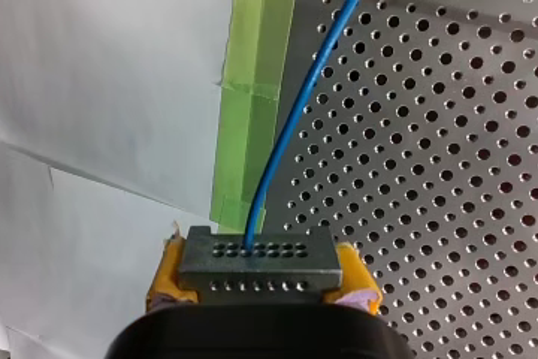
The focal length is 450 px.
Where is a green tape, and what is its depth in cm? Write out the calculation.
Location: (260, 17)
Endpoints: (221, 110), (276, 118)
Apparent size = √((276 − 221)² + (118 − 110)²) = 56 px
Real size ≈ 4.8 cm
Depth = focal length × real size / apparent size = 450 × 4.8 / 56 = 38.6 cm
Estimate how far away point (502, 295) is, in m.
0.342
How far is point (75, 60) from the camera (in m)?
0.427
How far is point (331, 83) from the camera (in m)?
0.345
